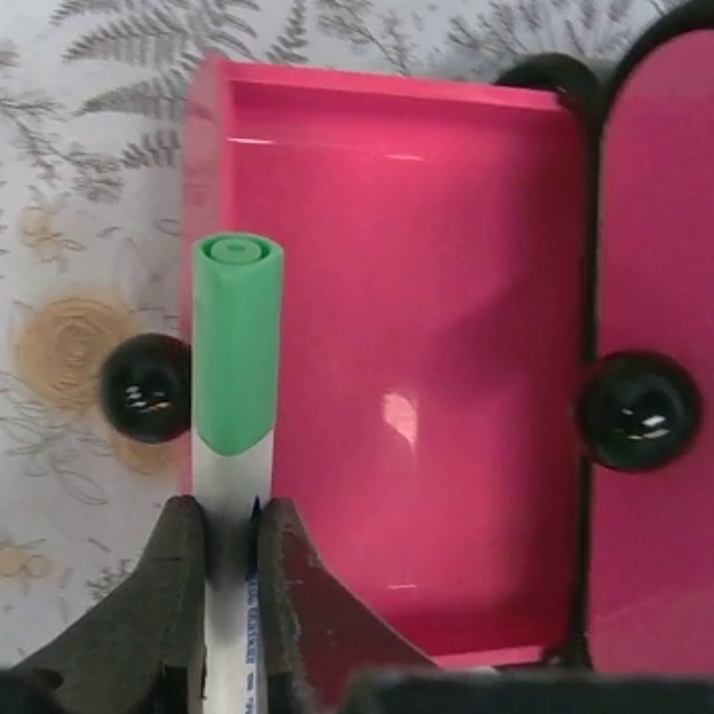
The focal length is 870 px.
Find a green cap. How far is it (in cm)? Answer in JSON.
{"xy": [238, 258], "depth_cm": 11.7}
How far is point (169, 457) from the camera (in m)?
0.329
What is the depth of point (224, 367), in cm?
12.2
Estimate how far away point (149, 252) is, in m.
0.316
